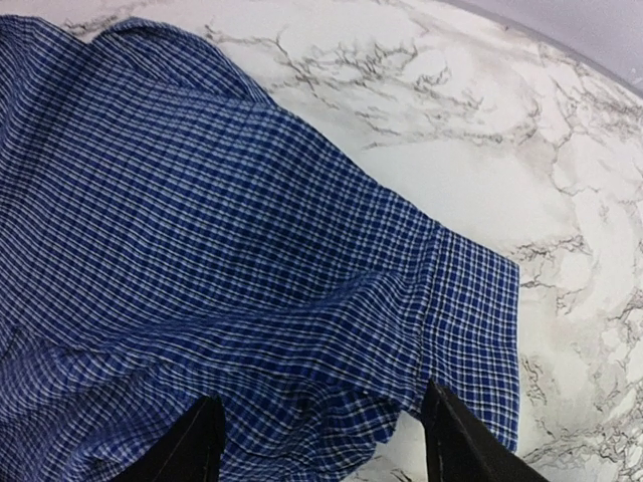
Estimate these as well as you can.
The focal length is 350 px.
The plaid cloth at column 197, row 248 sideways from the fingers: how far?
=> Looks like 0.058 metres to the left.
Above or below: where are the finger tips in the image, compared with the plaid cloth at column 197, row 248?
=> In the image, the finger tips are below the plaid cloth at column 197, row 248.
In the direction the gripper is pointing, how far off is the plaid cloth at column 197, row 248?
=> I'd say 0.085 metres.
